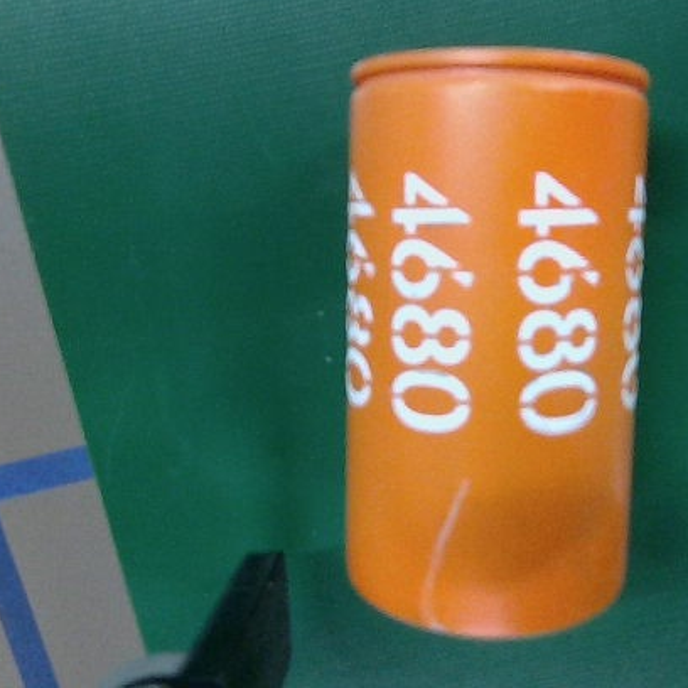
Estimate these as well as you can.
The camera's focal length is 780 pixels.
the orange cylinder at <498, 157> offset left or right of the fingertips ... Left 0.7 centimetres.
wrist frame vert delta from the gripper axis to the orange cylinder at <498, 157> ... Up 8.0 centimetres.
